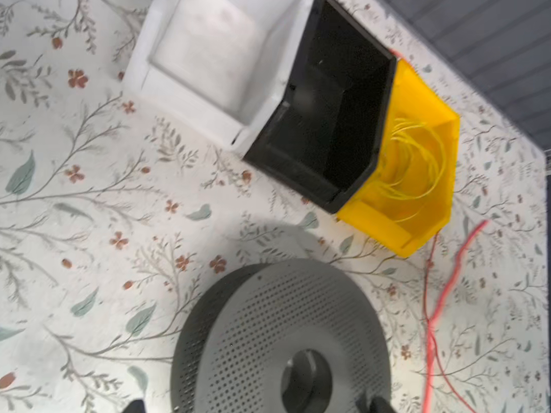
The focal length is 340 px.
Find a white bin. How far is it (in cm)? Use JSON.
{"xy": [213, 57], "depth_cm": 36.2}
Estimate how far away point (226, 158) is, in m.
0.355
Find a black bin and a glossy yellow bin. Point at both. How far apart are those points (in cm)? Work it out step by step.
Black bin: pixel (318, 142), depth ≈ 41.7 cm
Glossy yellow bin: pixel (373, 212), depth ≈ 38.7 cm
Gap across the image ≈ 9.8 cm
Depth gap = 41.7 − 38.7 = 3.0 cm
Straight-line distance = √(gap across the image² + depth gap²) = √(9.8² + 3.0²) = 10.2 cm
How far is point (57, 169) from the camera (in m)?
0.280
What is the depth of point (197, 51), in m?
0.354
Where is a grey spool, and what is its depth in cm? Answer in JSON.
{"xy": [280, 352], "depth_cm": 27.9}
